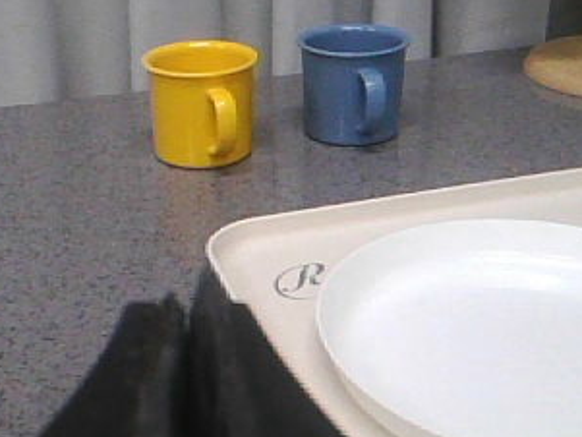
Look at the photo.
From where the picture was taken, the spot at (18, 91) is about 29.7 in away.
In this photo, of the spot at (111, 372) and the spot at (323, 302), the one closer to the camera is the spot at (111, 372).
The depth gap between the spot at (130, 262) and the farther spot at (465, 105) is 9.2 in.
The distance from the camera to the spot at (495, 379) comes out to 16.3 in.
As far as I can tell, the spot at (269, 432) is 3.5 in from the camera.
The Euclidean distance from the spot at (130, 262) to the spot at (465, 105) measures 13.4 in.
The estimated distance from the spot at (323, 302) to the spot at (495, 379) is 3.1 in.
